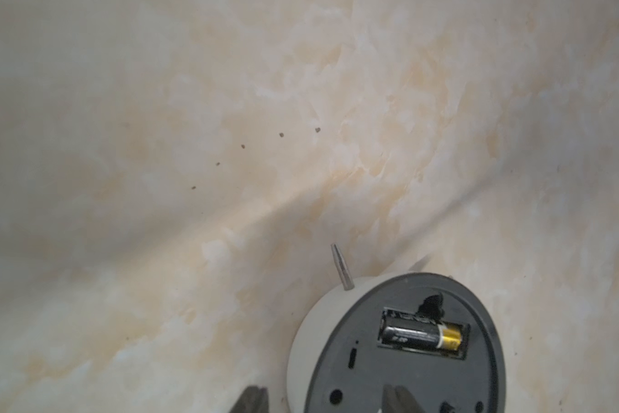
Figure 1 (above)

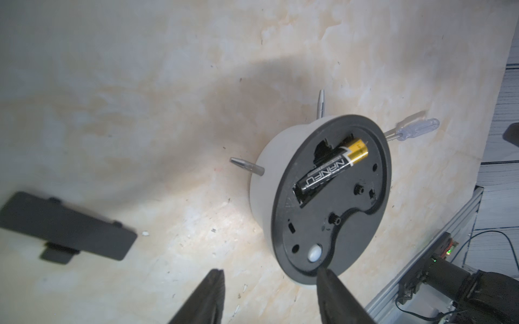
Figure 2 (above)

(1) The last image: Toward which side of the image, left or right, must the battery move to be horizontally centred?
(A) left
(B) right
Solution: (A) left
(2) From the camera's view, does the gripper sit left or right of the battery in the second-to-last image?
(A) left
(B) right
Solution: (A) left
